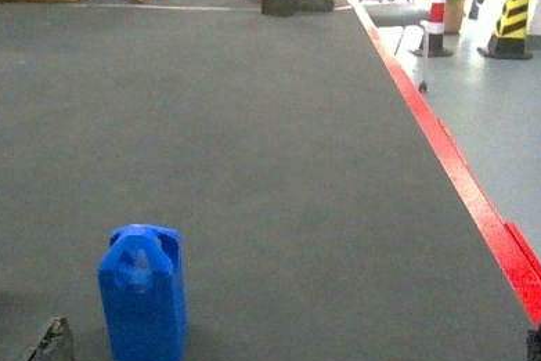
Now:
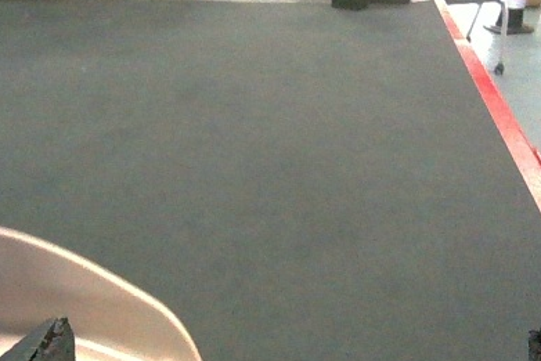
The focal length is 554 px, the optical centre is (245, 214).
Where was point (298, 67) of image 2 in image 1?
[229, 59]
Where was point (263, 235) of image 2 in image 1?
[196, 187]
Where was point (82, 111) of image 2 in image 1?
[21, 95]
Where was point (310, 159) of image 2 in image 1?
[240, 130]
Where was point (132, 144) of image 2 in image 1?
[71, 120]
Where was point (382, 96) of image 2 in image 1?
[306, 81]
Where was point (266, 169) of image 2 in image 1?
[199, 138]
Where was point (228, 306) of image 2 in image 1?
hidden
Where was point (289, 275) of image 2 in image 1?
[220, 215]
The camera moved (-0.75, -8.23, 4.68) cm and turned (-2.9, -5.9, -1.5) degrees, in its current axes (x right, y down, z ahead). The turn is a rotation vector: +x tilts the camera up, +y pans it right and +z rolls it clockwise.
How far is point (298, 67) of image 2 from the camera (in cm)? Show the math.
Match in image 1: (229, 59)
Lens distortion: small
Corrected for the turn = (229, 59) rotated by (2.9, 5.9, 1.5) degrees = (291, 28)
Shift in y = 28 − 67 = -39 px
Pixels from centre = 28 − 214 = -186 px
Depth = (focal length × move down − pixels from centre × move ahead) ÷ shift = (554 × (-8.23) − (-186) × 4.68) ÷ (-39) = (-4559.42 − (-870.48)) ÷ (-39) = -3688.94 ÷ (-39) = 94.6 cm
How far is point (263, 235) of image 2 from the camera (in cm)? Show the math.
Match in image 1: (196, 187)
Lens distortion: small
Corrected for the turn = (196, 187) rotated by (2.9, 5.9, 1.5) degrees = (254, 158)
Shift in y = 158 − 235 = -77 px
Pixels from centre = 158 − 214 = -56 px
Depth = (focal length × move down − pixels from centre × move ahead) ÷ shift = (554 × (-8.23) − (-56) × 4.68) ÷ (-77) = (-4559.42 − (-262.08)) ÷ (-77) = -4297.34 ÷ (-77) = 55.8 cm
